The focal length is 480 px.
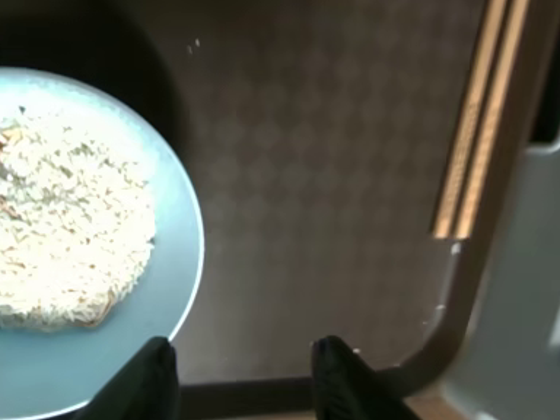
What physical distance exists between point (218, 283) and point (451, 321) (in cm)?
14.7

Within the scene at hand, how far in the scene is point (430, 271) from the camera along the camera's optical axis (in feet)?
0.909

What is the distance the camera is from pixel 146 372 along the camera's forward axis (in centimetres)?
7.8

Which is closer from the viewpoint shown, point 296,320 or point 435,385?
point 296,320

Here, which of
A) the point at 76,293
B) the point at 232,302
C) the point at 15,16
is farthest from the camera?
the point at 232,302

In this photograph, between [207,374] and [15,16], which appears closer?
[15,16]

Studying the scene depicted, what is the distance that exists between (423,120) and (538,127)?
0.200 ft

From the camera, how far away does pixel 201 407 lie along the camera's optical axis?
0.237m

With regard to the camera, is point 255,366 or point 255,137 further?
point 255,366

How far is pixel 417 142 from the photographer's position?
0.815 ft

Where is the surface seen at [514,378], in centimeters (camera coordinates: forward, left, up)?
(26.5, -12.4, -8.9)

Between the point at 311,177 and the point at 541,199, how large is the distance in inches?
4.78

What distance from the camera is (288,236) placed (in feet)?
0.769

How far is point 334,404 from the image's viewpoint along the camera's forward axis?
7.1 centimetres

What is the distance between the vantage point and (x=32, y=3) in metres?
0.163

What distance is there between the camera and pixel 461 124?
25.4cm

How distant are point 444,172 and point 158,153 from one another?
6.17 inches

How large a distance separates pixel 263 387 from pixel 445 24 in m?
0.205

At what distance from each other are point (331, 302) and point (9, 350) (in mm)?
154

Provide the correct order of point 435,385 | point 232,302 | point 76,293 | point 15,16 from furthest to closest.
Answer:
point 435,385, point 232,302, point 76,293, point 15,16

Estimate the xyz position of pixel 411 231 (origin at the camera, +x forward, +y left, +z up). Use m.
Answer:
(0.263, -0.071, -0.011)

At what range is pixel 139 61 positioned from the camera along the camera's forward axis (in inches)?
7.25

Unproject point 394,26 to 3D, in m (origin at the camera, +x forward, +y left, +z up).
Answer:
(0.225, -0.053, 0.086)
